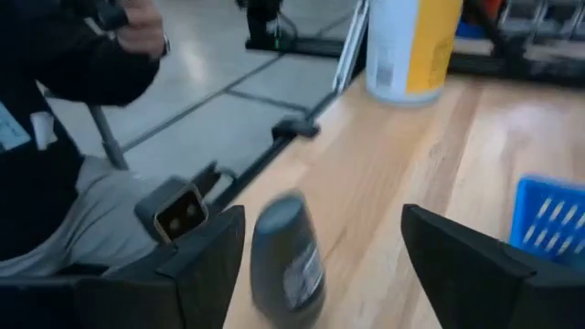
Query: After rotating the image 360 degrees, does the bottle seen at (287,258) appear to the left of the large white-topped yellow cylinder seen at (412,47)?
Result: yes
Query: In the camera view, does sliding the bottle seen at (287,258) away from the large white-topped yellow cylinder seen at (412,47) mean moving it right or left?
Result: left
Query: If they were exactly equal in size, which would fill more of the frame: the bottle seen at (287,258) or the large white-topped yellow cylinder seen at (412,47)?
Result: the bottle
